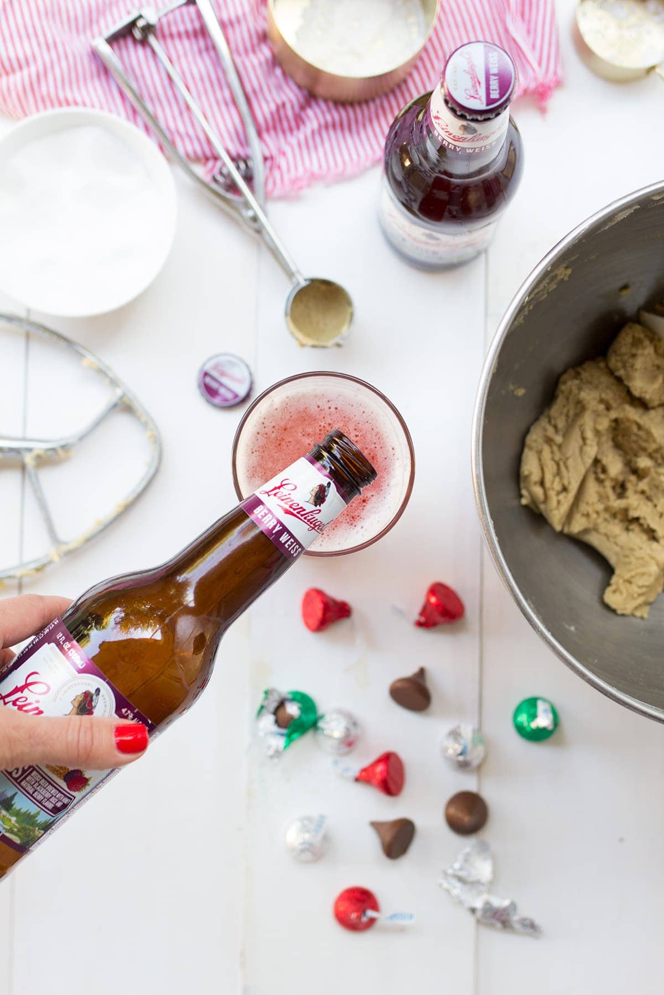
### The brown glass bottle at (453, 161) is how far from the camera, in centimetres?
51 centimetres.

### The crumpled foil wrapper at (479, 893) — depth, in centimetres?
61 centimetres.

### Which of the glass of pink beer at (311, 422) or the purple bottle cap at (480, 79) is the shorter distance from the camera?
The purple bottle cap.

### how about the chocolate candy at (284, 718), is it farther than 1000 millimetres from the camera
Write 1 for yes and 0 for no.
0

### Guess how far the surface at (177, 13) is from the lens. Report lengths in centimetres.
61 centimetres.

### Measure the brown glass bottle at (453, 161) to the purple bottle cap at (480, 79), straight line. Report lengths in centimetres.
5 centimetres.

